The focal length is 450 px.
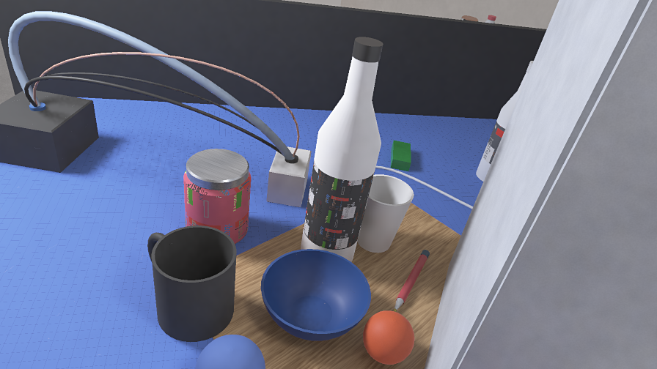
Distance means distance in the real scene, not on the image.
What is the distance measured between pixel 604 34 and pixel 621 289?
0.448 feet

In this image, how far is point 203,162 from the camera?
0.58 meters

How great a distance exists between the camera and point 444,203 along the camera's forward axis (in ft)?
2.59

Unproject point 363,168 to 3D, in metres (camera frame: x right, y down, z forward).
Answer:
(0.040, -0.018, 0.523)

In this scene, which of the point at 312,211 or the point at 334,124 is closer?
the point at 334,124

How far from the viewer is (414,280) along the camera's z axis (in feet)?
2.00

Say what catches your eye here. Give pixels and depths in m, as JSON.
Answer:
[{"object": "ball", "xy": [388, 337], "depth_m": 0.475}, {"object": "mug", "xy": [198, 299], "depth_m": 0.456}, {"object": "jar", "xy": [218, 192], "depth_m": 0.561}, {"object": "bottle", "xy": [345, 159], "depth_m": 0.512}]

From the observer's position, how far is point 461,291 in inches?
16.64

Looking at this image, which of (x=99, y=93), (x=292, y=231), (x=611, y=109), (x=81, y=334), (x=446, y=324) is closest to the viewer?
(x=611, y=109)

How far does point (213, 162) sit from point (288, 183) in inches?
5.59

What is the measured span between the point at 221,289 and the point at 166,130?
478 millimetres

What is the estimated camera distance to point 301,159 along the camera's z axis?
0.72 m

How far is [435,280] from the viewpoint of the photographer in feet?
2.06

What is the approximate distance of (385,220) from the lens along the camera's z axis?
612 mm

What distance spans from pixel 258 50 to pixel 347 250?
51.0 cm

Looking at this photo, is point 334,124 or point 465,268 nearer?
point 465,268

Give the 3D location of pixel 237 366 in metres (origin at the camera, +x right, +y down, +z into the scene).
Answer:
(-0.082, 0.165, 0.409)

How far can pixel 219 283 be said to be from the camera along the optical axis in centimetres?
46.1
